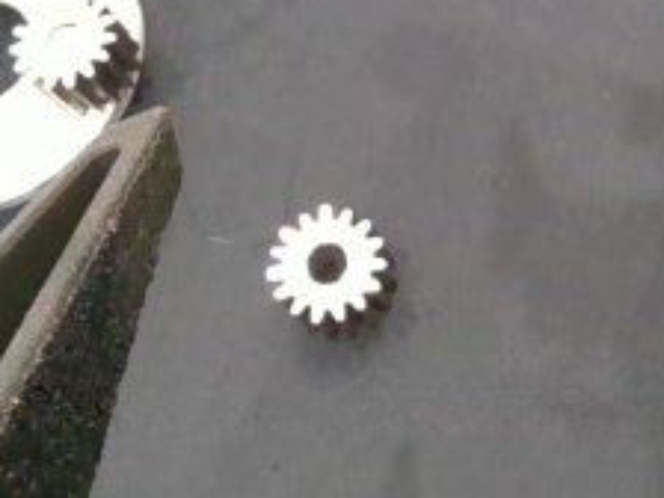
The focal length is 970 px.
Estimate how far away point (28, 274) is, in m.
0.10
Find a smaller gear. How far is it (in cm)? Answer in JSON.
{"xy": [333, 271], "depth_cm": 35.4}
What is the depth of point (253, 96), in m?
0.39
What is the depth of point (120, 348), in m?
0.10
